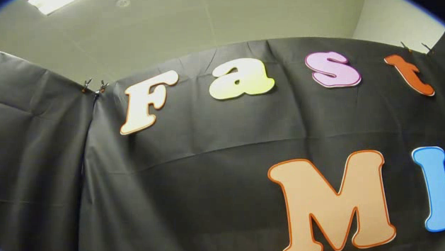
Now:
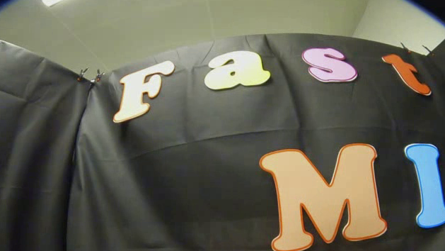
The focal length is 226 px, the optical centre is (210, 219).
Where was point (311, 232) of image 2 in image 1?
[321, 241]
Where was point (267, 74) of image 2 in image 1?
[271, 82]
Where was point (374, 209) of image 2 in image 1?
[383, 216]
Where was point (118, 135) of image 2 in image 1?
[126, 147]
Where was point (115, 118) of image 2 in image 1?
[122, 130]
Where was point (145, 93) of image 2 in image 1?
[150, 104]
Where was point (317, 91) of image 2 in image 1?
[322, 97]
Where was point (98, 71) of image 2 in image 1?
[102, 81]
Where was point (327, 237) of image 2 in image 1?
[337, 246]
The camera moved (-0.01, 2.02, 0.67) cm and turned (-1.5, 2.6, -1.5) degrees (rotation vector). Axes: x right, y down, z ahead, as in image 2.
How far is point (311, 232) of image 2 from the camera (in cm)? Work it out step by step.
Same point in image 1: (321, 241)
Lens distortion: too large to triangulate
Estimated depth ≈ 55.8 cm
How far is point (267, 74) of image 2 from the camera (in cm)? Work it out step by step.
Same point in image 1: (271, 82)
Lens distortion: too large to triangulate
Estimated depth ≈ 63.4 cm
